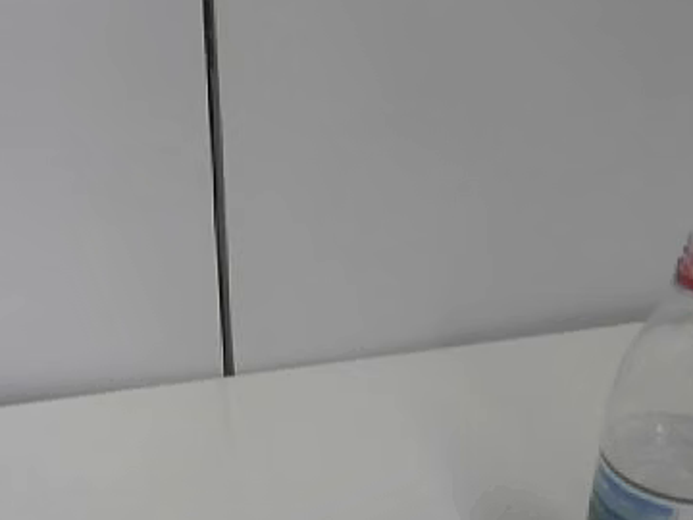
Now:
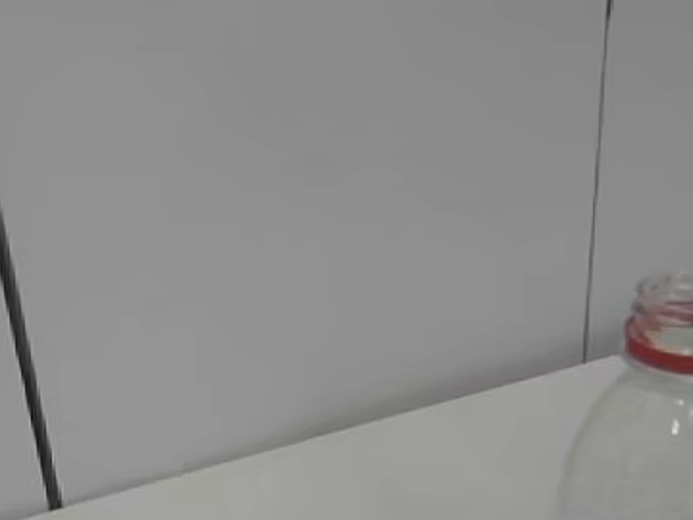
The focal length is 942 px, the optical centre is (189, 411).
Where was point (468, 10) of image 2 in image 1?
out of view
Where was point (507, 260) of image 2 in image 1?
out of view
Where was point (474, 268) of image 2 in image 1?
out of view
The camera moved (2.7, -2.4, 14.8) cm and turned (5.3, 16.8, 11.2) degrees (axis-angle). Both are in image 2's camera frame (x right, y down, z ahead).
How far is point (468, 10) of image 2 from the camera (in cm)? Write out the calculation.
Same point in image 1: out of view, so can't triangulate
Estimated depth ~ 54.8 cm
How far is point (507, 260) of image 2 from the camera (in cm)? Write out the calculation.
Same point in image 1: out of view, so can't triangulate
Estimated depth ~ 63.6 cm
